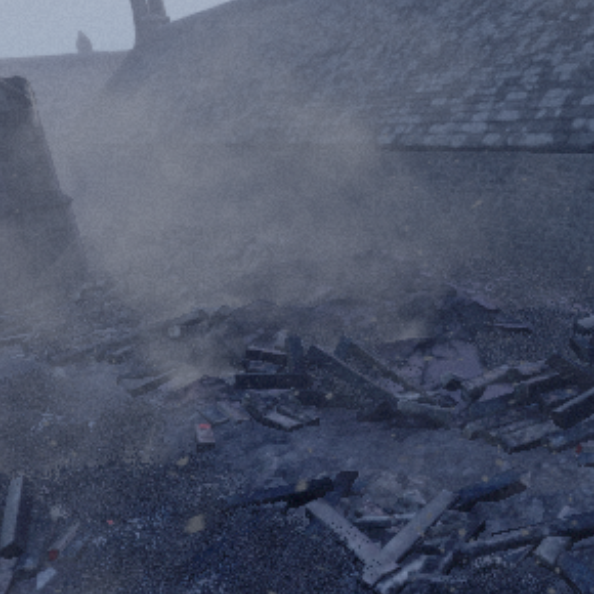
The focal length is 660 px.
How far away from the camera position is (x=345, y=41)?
73.4ft

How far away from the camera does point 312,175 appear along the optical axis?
2080 cm

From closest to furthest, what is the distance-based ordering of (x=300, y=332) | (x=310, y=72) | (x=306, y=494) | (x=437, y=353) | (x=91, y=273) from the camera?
(x=306, y=494)
(x=437, y=353)
(x=300, y=332)
(x=91, y=273)
(x=310, y=72)

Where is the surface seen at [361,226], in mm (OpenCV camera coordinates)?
(1996, -2070, 19244)

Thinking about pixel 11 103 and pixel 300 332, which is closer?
pixel 300 332

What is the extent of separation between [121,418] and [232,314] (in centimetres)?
331

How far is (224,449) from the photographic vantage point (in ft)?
29.7

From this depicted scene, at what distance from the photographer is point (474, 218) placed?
49.4 ft

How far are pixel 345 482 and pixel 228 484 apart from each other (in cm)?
151

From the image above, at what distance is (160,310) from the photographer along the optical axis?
1433 centimetres

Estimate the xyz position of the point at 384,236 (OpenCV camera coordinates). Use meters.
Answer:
(2.55, -1.70, 18.40)

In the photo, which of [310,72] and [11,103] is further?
[310,72]

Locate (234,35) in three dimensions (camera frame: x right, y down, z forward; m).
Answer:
(-2.65, -12.24, 32.07)

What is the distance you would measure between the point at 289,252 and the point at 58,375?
7623 millimetres

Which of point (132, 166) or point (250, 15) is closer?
point (250, 15)

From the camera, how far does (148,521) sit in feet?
25.2

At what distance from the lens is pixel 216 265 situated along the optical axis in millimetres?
18854

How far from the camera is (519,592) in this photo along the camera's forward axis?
5204 millimetres

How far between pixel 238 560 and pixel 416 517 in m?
1.77

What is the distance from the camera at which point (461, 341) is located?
10.1 meters

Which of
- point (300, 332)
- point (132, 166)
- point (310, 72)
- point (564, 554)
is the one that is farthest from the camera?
point (132, 166)

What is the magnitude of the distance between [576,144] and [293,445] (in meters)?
7.85

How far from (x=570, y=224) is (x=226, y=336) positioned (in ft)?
23.4
